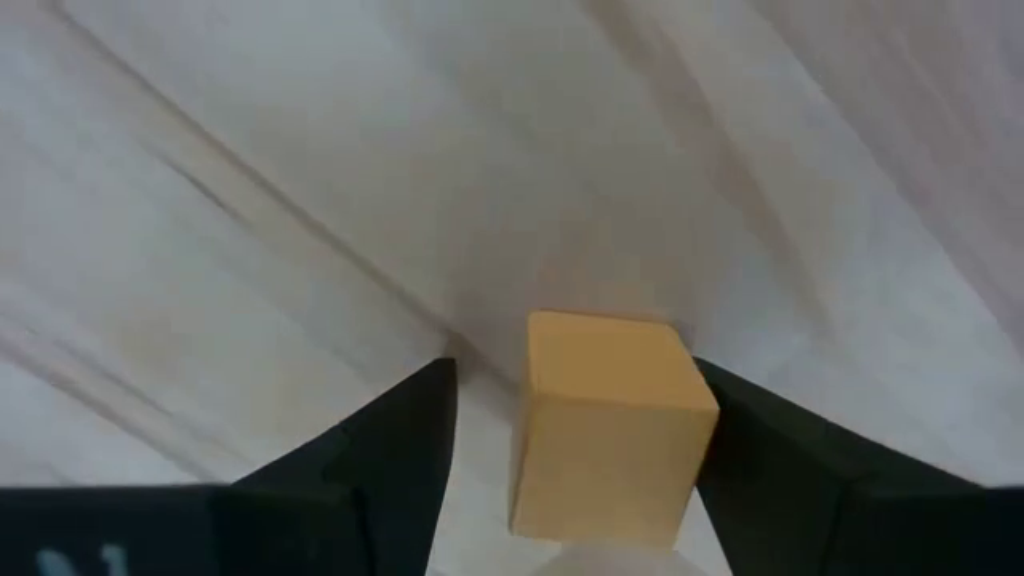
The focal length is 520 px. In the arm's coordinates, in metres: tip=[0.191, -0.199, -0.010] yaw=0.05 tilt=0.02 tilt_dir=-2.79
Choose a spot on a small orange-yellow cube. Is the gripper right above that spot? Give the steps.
Small orange-yellow cube: at (612, 420)
Where the gripper would land: (566, 379)
Error right in the image ≈ 0.004 m
Error up in the image ≈ 0.008 m (measured parallel to the ground, though from here the point appears below the landing spot)
Image right, in the arm's axes = (cos(yaw), sin(yaw)) = (cos(0.05), sin(0.05)) = (0.999, 0.050)
Image up, in the arm's axes = (-sin(yaw), cos(yaw)) = (-0.050, 0.999)
Move = error right × image right + error up × image up = 0.004 × (0.999, 0.050) + 0.008 × (-0.050, 0.999) = (0.004, 0.008) m
Goal = tip + move = (0.191, -0.199) + (0.004, 0.008) = (0.195, -0.191) m
Distance to move = √(0.004² + 0.008²) = 0.009 m
Lined up (within 0.02 m)? 0.009 < 0.02, so yes
